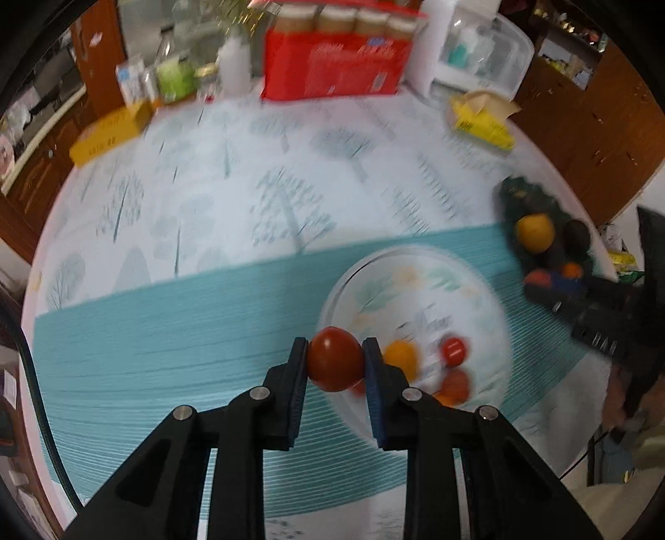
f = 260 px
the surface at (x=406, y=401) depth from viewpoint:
2.8 inches.
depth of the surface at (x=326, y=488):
6.0 inches.
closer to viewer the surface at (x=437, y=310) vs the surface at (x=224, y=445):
The surface at (x=224, y=445).
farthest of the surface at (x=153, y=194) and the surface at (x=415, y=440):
The surface at (x=153, y=194).
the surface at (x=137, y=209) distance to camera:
9.7 inches.
